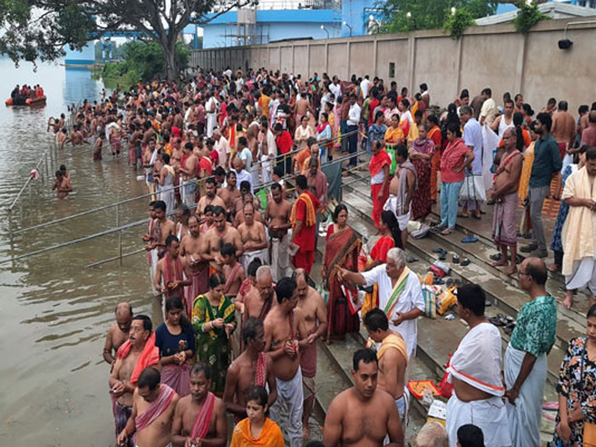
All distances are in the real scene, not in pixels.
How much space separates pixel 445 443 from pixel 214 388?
292cm

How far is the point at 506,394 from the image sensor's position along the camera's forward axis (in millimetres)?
4920

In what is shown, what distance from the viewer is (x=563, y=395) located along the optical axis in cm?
473

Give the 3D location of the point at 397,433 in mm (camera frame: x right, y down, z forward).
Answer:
(676, 1430, 4435)

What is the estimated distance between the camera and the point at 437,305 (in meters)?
7.71

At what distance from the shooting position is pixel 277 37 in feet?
215

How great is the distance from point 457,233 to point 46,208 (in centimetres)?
1183

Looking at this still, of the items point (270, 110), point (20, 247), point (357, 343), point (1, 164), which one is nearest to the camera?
point (357, 343)

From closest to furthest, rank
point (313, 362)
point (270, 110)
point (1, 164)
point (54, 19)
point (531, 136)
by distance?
point (313, 362)
point (531, 136)
point (270, 110)
point (1, 164)
point (54, 19)

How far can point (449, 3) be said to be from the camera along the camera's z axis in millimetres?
26694

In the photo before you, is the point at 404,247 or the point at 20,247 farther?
the point at 20,247

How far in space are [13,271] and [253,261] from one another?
7.23 meters

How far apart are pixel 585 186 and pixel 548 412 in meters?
2.44

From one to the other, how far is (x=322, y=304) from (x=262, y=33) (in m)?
62.2

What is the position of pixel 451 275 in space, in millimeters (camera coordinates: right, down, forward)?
(2040, 694, 8676)

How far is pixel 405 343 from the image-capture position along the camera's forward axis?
5.44 meters

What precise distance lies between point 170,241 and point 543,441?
491 centimetres

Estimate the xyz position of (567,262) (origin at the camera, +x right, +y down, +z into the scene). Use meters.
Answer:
(2.88, 0.42, 7.01)

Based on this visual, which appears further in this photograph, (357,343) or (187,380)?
(357,343)

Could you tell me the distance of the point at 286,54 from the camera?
32.5 meters

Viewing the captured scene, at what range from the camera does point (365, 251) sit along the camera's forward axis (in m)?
8.09

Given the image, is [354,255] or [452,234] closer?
[354,255]

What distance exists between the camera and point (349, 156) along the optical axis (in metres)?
13.7
